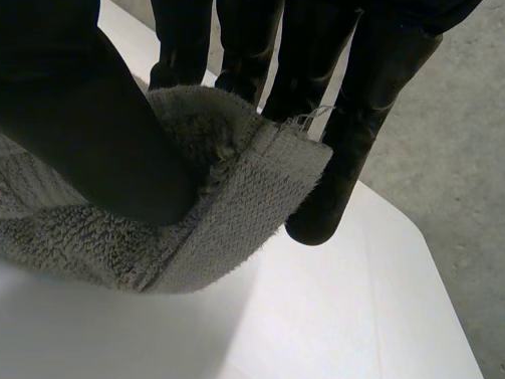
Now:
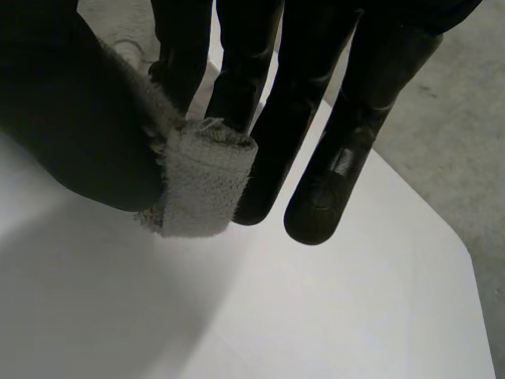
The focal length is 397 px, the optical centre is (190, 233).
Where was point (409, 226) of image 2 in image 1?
[357, 208]
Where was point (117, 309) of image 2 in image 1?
[31, 285]
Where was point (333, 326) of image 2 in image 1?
[290, 296]
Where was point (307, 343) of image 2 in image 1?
[262, 313]
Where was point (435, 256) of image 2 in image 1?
[387, 234]
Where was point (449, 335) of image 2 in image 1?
[413, 302]
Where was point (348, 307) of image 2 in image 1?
[304, 278]
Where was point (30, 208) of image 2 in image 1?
out of view
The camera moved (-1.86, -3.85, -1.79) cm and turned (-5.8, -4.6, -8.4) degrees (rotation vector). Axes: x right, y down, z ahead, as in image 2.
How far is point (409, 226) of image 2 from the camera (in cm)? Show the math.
In image 1: (357, 208)
Lens distortion: small
With the camera's turn undone = (357, 208) rotated by (5.8, 4.6, 8.4) degrees = (402, 194)
Disparity in y = 194 - 226 = -32 px
Pixels from centre = 194 - 233 = -39 px
Depth = (focal length * move down - pixels from centre * move ahead) / disparity = (397 * (-3.85) - (-39) * (-1.79)) / (-32) = (-1528.45 - 69.81) / (-32) = -1598.26 / (-32) = 49.9 cm
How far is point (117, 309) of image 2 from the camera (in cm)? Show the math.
In image 1: (31, 285)
Lens distortion: small
With the camera's turn undone = (31, 285) rotated by (5.8, 4.6, 8.4) degrees = (65, 223)
Disparity in y = 223 - 309 = -86 px
Pixels from centre = 223 - 233 = -10 px
Depth = (focal length * move down - pixels from centre * move ahead) / disparity = (397 * (-3.85) - (-10) * (-1.79)) / (-86) = (-1528.45 - 17.9) / (-86) = -1546.35 / (-86) = 18.0 cm
